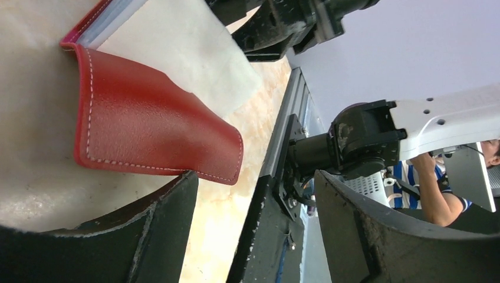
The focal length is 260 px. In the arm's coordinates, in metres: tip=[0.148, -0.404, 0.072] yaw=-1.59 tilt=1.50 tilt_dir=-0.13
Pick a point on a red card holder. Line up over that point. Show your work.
Red card holder: pixel (150, 131)
Spot straight below the gripper: (217, 184)
Offset right in the picture ≈ -0.058 m
Offset up in the picture ≈ 0.004 m
Picture right, in the arm's axes = (cos(yaw), sin(yaw)) = (cos(-1.59), sin(-1.59)) = (-0.019, -1.000)
Picture up, in the arm's axes = (-sin(yaw), cos(yaw)) = (1.000, -0.019)
Move = offset right × picture right + offset up × picture up = -0.058 × (-0.019, -1.000) + 0.004 × (1.000, -0.019) = (0.005, 0.058) m
Goal = tip + move = (0.148, -0.404) + (0.005, 0.058) = (0.153, -0.346) m
Length of the move = √(0.005² + 0.058²) = 0.058 m
Lined up already (within 0.02 m)? 0.058 ≥ 0.02, so no
